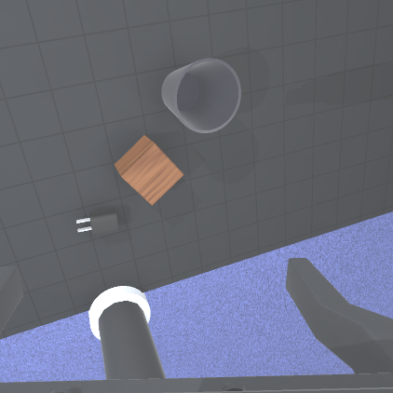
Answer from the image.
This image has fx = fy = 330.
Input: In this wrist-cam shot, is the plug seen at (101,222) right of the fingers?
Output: no
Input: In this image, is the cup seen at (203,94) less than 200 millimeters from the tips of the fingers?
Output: no
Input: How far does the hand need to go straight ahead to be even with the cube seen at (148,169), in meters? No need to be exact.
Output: 0.26 meters.
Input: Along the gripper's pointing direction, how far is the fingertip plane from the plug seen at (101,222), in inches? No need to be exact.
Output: I'd say 11 inches.
